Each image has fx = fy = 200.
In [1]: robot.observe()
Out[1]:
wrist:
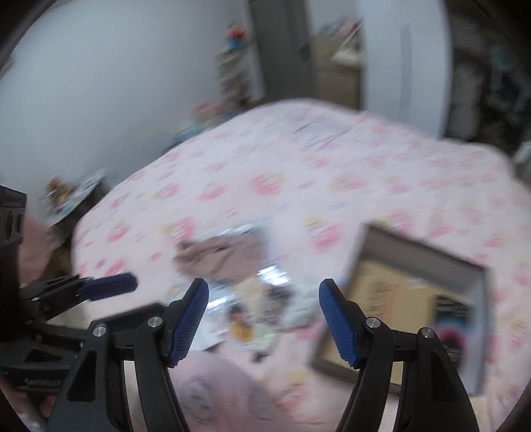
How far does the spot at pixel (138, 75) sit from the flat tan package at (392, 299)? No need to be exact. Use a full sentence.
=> The distance from the flat tan package at (392, 299) to the spot at pixel (138, 75) is 220 cm.
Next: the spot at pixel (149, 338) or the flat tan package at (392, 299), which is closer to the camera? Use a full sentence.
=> In the comparison between the spot at pixel (149, 338) and the flat tan package at (392, 299), the closer to the camera is the spot at pixel (149, 338).
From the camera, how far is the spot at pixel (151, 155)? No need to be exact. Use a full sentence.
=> Seen from the camera, the spot at pixel (151, 155) lies at a depth of 167 cm.
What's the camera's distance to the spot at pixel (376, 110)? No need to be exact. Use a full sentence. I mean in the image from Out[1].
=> The photo places the spot at pixel (376, 110) at a depth of 136 cm.
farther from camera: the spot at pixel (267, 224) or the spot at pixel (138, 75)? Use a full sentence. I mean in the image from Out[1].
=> When the spot at pixel (267, 224) and the spot at pixel (138, 75) are compared by camera distance, the farther is the spot at pixel (138, 75).
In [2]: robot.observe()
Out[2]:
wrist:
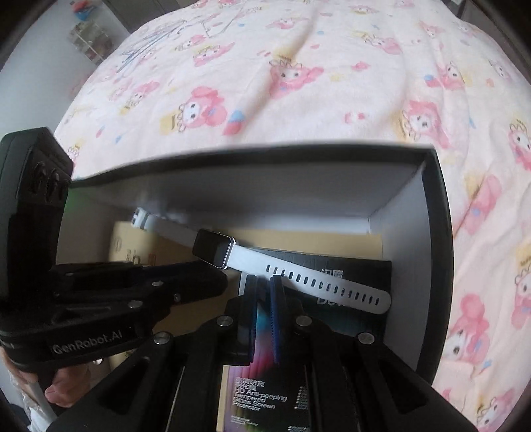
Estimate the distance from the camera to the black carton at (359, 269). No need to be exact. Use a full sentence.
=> From where the picture was taken, the black carton at (359, 269) is about 12 cm away.
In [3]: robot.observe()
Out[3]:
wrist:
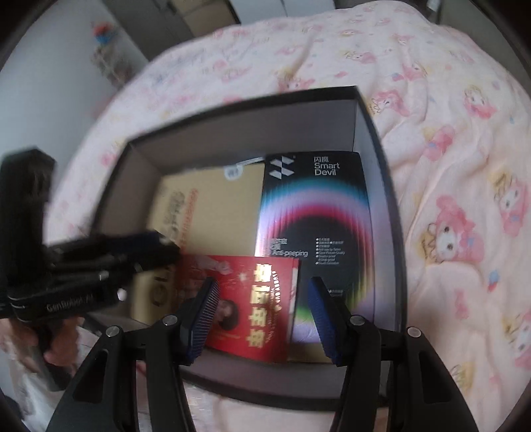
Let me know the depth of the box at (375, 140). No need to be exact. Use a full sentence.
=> In this image, the depth of the box at (375, 140) is roughly 12 cm.
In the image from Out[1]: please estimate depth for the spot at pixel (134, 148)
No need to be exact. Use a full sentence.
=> The camera is separated from the spot at pixel (134, 148) by 151 cm.
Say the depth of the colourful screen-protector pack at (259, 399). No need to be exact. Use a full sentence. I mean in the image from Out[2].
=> Seen from the camera, the colourful screen-protector pack at (259, 399) lies at a depth of 11 cm.
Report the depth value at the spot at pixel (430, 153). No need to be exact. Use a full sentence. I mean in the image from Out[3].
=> The spot at pixel (430, 153) sits 17 cm from the camera.
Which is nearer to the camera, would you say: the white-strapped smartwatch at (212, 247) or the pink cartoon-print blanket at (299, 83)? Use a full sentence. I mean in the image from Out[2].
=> Comparing how far the white-strapped smartwatch at (212, 247) and the pink cartoon-print blanket at (299, 83) are from the camera, the nearer is the white-strapped smartwatch.
